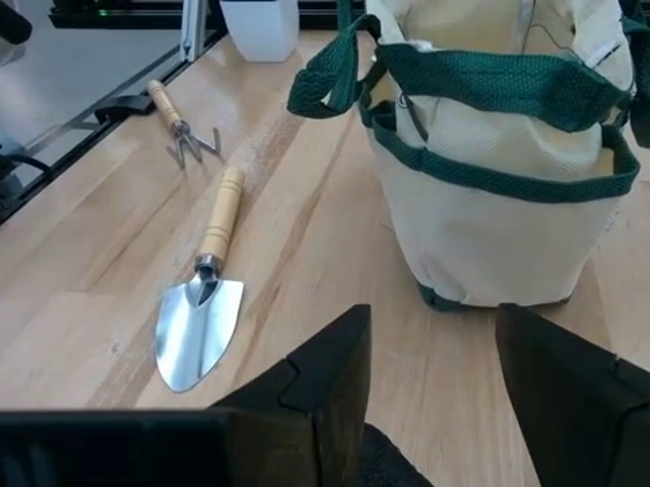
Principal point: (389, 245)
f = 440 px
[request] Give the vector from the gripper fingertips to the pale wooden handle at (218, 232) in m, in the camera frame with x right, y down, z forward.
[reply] [-0.122, -0.029, 0.175]
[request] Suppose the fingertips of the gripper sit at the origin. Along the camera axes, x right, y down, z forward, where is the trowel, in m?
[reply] [-0.121, 0.014, 0.146]
